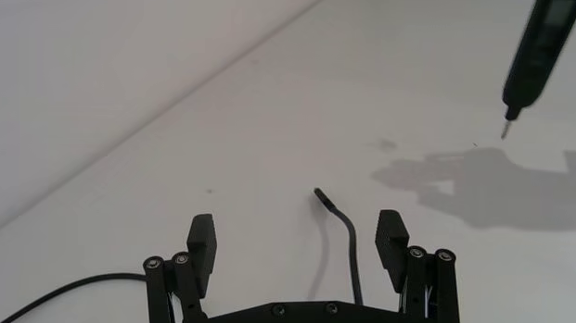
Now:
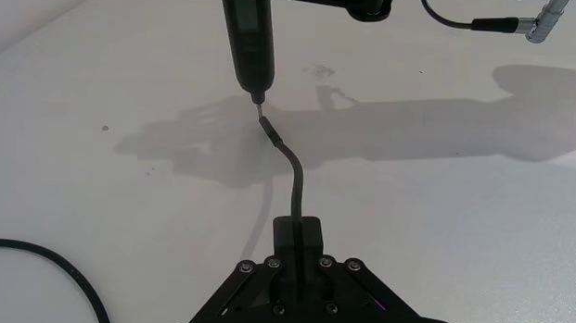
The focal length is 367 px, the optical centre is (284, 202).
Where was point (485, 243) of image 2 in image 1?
[547, 313]
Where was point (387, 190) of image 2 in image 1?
hidden
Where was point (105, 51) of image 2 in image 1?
[214, 132]
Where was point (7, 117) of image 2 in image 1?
[145, 187]
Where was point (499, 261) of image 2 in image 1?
out of view
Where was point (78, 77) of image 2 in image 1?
[195, 154]
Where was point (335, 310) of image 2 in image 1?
on the gripper
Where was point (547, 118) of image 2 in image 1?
out of view
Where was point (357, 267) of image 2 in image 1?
on the gripper
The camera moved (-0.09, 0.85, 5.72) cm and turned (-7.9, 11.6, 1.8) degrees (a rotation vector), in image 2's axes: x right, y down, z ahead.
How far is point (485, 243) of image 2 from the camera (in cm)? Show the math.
In image 1: (547, 313)
Lens distortion: small
Without the rotation = (547, 313) rotated by (7.9, -11.6, -1.8) degrees = (444, 245)
Shift in x = 444 - 485 = -41 px
Pixels from centre = 444 - 284 = 160 px
Depth = (focal length * move right - pixels from centre * move ahead) / shift = (367 * (-0.09) - 160 * 5.72) / (-41) = (-33.03 - 915.2) / (-41) = -948.23 / (-41) = 23.1 cm
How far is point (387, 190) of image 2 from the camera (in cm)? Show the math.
In image 1: hidden, so can't triangulate
Depth ≈ 26.8 cm
